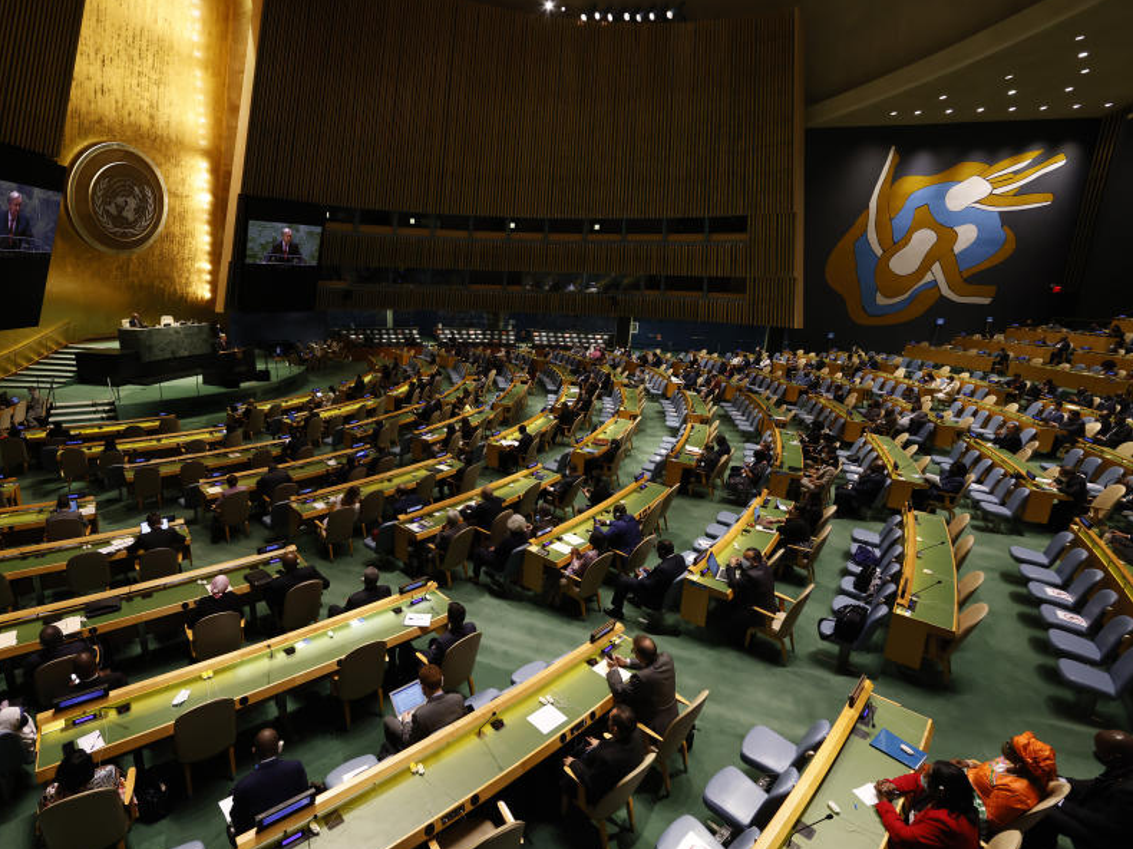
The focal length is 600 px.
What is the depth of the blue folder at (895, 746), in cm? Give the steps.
Endpoints: (874, 735), (922, 764)
True span ~ 36.1 cm
Span in the image = sqrt((922 - 874)**2 + (764 - 735)**2) = 56 px
Distance = focal length * true span / span in the image = 600 * 36.1 / 56 = 386.8 cm
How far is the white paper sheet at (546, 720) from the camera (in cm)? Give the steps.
Endpoints: (534, 727), (559, 710)
True span ~ 21.6 cm
Span in the image = sqrt((559 - 534)**2 + (727 - 710)**2) = 30 px
Distance = focal length * true span / span in the image = 600 * 21.6 / 30 = 432.0 cm
